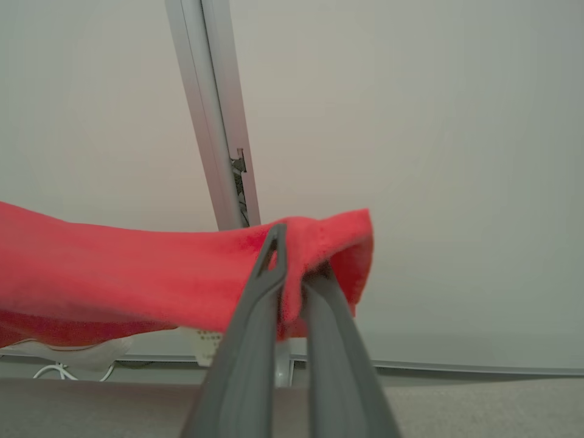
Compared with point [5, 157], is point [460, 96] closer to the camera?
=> Yes
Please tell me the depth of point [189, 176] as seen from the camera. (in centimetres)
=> Around 41.9 cm
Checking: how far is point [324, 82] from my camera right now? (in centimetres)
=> Around 35.0 cm
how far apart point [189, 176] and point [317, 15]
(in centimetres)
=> Around 25.6 cm
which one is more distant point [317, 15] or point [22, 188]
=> Point [22, 188]
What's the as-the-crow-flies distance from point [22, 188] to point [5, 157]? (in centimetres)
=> Around 5.2 cm
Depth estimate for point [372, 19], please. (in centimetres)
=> Around 31.4 cm
